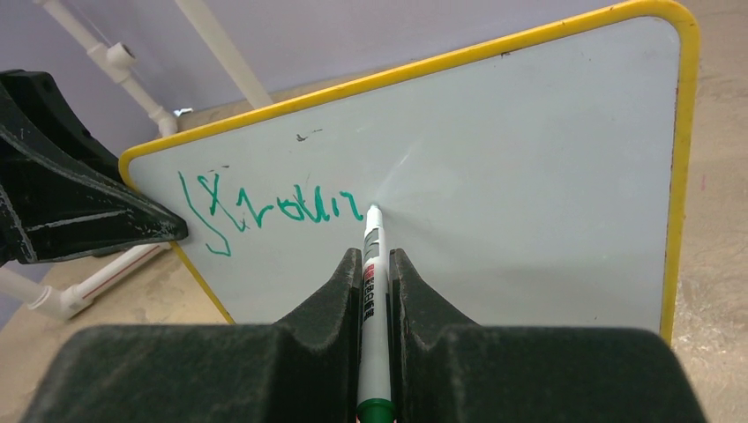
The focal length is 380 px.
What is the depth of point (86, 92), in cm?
70.5
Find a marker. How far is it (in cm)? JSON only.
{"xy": [372, 343], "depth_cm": 9.8}
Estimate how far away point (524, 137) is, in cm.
16.4
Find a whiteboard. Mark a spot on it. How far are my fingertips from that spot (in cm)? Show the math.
Where the fingertips would meet: at (376, 284), depth: about 14.8 cm
Whiteboard: at (507, 141), depth: about 16.7 cm
Forward = object depth - fingertip depth = 16.7 - 14.8 = 1.9 cm
Right of the fingertips: about 5.7 cm
Down from the fingertips: about -5.9 cm
Straight-line distance = sqrt(forward^2 + right^2 + down^2) = sqrt(1.9^2 + 5.7^2 + (-5.9)^2) = 8.4 cm
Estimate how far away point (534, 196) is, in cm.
17.8
